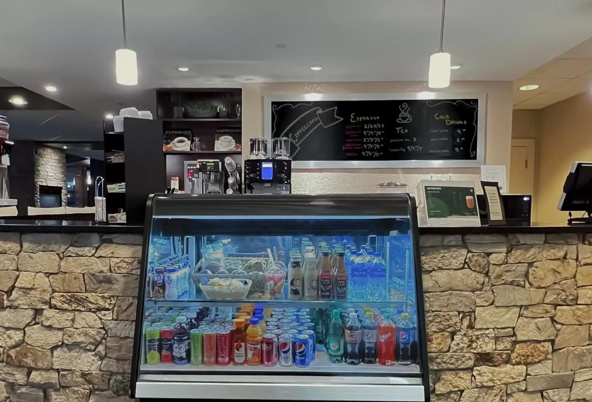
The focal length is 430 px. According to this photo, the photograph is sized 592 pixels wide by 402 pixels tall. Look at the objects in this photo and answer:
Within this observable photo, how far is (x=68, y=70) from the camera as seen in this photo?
12.9 feet

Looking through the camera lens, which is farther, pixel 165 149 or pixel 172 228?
pixel 165 149

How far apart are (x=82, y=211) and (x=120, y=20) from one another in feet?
14.6

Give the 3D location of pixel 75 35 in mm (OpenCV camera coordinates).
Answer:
(-1626, -1217, 3067)

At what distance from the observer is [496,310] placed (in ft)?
7.13

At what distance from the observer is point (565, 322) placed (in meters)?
2.27

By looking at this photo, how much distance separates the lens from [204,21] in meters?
2.98

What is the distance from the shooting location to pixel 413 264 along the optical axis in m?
1.90

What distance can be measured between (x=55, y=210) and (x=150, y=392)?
557 cm

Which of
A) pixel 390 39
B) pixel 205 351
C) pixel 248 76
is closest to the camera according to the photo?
pixel 205 351

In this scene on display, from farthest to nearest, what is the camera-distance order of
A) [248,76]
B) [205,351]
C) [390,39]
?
[248,76] > [390,39] > [205,351]

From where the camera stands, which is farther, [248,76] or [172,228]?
[248,76]

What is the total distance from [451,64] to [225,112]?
231 centimetres

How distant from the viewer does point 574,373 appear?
229 centimetres

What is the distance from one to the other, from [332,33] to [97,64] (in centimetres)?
211

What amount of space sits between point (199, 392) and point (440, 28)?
2.89 meters

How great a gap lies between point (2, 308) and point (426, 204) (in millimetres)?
2233

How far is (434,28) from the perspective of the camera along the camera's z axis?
327 centimetres

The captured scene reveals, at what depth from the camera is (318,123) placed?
15.7 ft

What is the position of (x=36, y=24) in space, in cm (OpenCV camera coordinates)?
(-179, -122, 285)

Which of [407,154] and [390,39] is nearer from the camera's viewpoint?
[390,39]

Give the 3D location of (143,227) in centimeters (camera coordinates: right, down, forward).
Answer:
(-72, 12, 193)

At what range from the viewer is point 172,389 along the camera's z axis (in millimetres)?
1743
